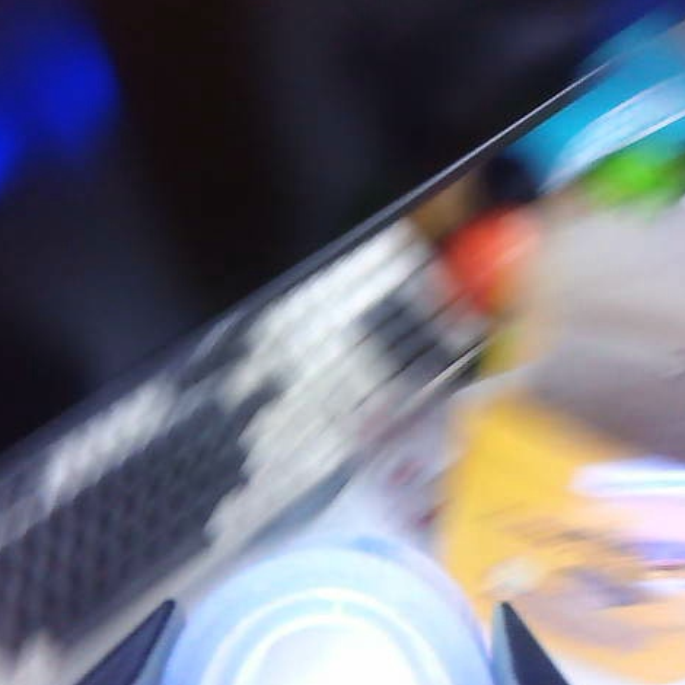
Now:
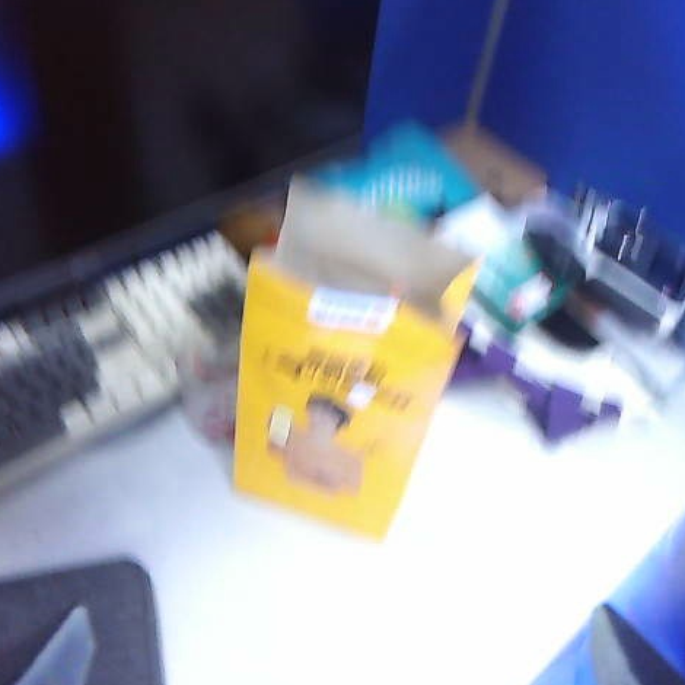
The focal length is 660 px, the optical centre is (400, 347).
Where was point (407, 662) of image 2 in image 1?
out of view
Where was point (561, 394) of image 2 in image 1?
out of view
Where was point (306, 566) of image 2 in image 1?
out of view
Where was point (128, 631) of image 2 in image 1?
out of view
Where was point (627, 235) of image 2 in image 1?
out of view
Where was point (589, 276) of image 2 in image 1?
out of view
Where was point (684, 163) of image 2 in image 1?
out of view
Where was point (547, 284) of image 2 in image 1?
out of view
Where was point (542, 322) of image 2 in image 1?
out of view
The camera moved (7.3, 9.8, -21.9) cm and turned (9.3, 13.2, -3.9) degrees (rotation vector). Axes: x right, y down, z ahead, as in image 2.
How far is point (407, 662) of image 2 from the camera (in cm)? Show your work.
In image 1: out of view, so can't triangulate
Depth by eye ≈ 55.7 cm
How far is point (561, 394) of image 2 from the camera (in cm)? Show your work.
In image 1: out of view, so can't triangulate
Depth by eye ≈ 70.8 cm
